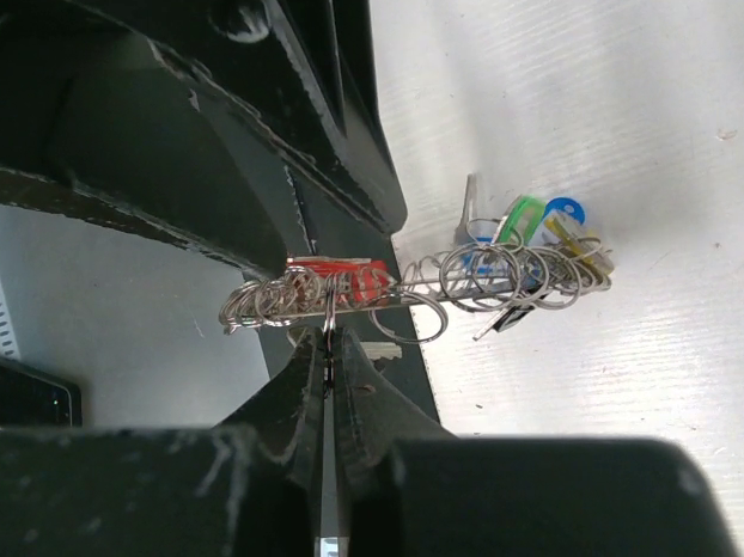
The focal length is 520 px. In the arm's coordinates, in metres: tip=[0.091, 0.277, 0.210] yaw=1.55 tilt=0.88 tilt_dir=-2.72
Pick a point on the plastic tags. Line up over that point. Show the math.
Plastic tags: at (520, 216)
Going straight down, the gripper lands at: (478, 270)
Error right in the picture ≈ 0.025 m
Error up in the picture ≈ 0.033 m
Picture right, in the arm's axes = (cos(yaw), sin(yaw)) = (cos(1.55), sin(1.55)) = (0.021, 1.000)
Picture up, in the arm's axes = (-sin(yaw), cos(yaw)) = (-1.000, 0.021)
Move = error right × picture right + error up × picture up = 0.025 × (0.021, 1.000) + 0.033 × (-1.000, 0.021) = (-0.032, 0.026) m
Target = tip + move = (0.091, 0.277) + (-0.032, 0.026) = (0.059, 0.303) m
Length of the move = √((-0.032)² + 0.026²) = 0.041 m
Already lined up (within 0.02 m)? 0.041 ≥ 0.02, so no
